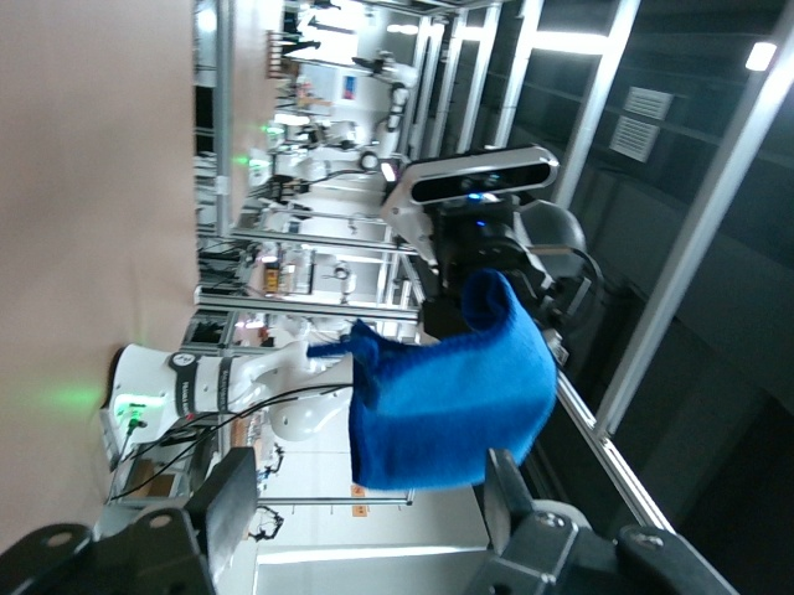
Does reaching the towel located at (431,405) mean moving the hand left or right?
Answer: Right
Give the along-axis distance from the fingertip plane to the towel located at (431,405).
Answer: 69 millimeters
